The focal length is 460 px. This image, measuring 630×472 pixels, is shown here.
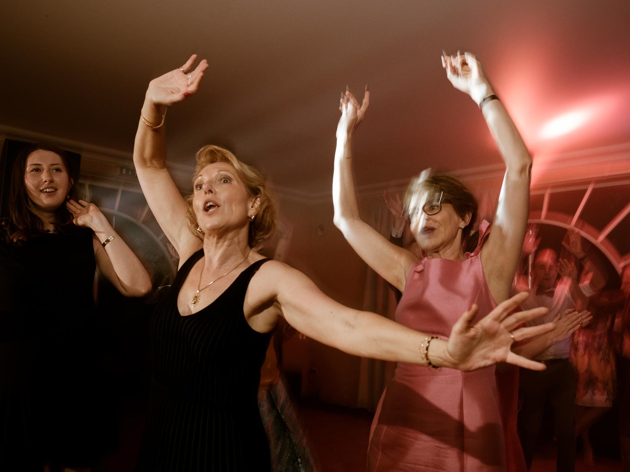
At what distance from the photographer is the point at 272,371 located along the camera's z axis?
2.17m

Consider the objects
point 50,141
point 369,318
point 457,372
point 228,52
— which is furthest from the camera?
point 50,141

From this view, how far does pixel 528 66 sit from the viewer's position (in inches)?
115

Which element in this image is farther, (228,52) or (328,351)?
(328,351)

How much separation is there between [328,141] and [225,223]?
3.39 meters

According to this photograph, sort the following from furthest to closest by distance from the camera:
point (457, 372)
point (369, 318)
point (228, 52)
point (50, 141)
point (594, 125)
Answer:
point (50, 141) > point (594, 125) > point (228, 52) > point (457, 372) > point (369, 318)

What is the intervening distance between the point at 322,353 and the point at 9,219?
542 centimetres

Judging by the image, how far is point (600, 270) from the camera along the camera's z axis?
4558mm

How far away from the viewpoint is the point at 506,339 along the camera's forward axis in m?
0.87

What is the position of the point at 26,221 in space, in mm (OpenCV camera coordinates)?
(-1043, -53, 1639)

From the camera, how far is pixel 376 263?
167cm

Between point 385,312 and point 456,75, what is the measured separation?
4620mm

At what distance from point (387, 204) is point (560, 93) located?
177cm

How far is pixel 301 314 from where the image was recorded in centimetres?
106

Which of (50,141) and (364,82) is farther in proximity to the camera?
(50,141)

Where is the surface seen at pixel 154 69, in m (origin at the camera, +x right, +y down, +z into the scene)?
(-1.12, -1.16, 3.20)

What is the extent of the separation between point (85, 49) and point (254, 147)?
2.10 meters

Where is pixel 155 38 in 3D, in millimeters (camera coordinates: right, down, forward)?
(-972, -1202, 2782)

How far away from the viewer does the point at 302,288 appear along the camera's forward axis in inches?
42.5

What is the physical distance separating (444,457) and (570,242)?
13.2 ft

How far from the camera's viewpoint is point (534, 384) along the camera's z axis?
3449mm

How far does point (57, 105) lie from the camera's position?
13.1 ft
